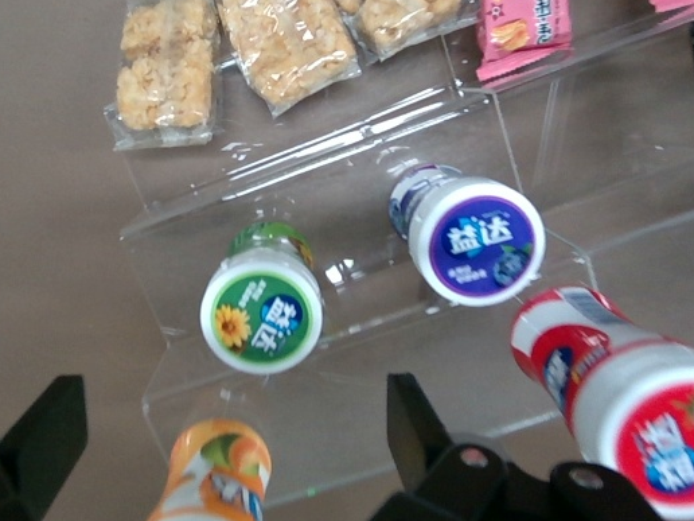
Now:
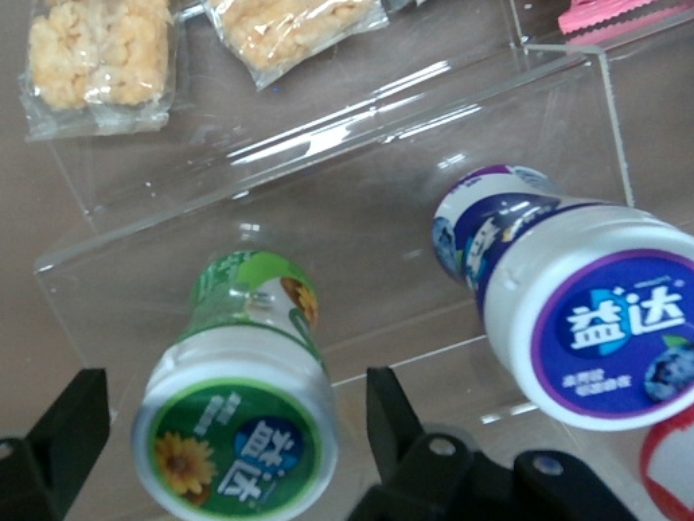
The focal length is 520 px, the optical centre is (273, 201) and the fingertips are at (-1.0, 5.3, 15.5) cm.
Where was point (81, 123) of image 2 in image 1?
[151, 139]
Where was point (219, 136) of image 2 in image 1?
[245, 151]
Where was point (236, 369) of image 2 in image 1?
[263, 266]
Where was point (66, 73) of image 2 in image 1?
[142, 105]
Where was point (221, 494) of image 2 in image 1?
[253, 347]
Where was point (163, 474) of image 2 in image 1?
[219, 333]
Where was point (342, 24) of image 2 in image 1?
[330, 74]
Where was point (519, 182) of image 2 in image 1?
[440, 172]
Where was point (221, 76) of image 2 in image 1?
[246, 109]
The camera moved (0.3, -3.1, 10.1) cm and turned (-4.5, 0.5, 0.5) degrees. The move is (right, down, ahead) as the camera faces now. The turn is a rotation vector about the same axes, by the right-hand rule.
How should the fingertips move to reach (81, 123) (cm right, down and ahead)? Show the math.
Same point in image 1: (151, 139)
Lens distortion: small
Without the rotation = (151, 139) rotated by (4.5, -0.5, -0.5) degrees = (144, 98)
Shift in x = 144 - 81 = 63 px
Pixels from centre = 144 - 273 = -129 px
Depth = (focal length · move right - pixels from centre · move ahead) / shift = (520 · 0.3 - (-129) · 10.1) / 63 = (156 - (-1302.9)) / 63 = 1458.9 / 63 = 23.2 cm
Right of the camera = (x - centre x) · depth / focal length = (81 - 273) · 23.2 / 520 = -8.6 cm
Down from the camera = (y - centre y) · depth / focal length = (123 - 201) · 23.2 / 520 = -3.5 cm
From the fingertips = (right, down, depth) - fingertips = (-8.6, -3.5, 23.2) - (-1.0, 5.3, 15.5) = (-7.6, -8.8, 7.7) cm
Is that point where the fingertips would close? no
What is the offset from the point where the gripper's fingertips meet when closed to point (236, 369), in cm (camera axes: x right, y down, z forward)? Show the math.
Same point in image 1: (263, 266)
Lens distortion: small
Without the rotation = (263, 266) rotated by (4.5, -0.5, -0.5) degrees = (259, 225)
Shift in y = 225 - 369 = -144 px
Pixels from centre = 225 - 201 = 24 px
Depth = (focal length · move down - pixels from centre · move ahead) / shift = (520 · (-3.1) - 24 · 10.1) / (-144) = (-1612 - 242.4) / (-144) = -1854.4 / (-144) = 12.9 cm
Right of the camera = (x - centre x) · depth / focal length = (236 - 273) · 12.9 / 520 = -0.9 cm
Down from the camera = (y - centre y) · depth / focal length = (369 - 201) · 12.9 / 520 = 4.2 cm
From the fingertips = (right, down, depth) - fingertips = (-0.9, 4.2, 12.9) - (-1.0, 5.3, 15.5) = (0.1, -1.1, -2.6) cm
Is that point where the fingertips would close? maybe
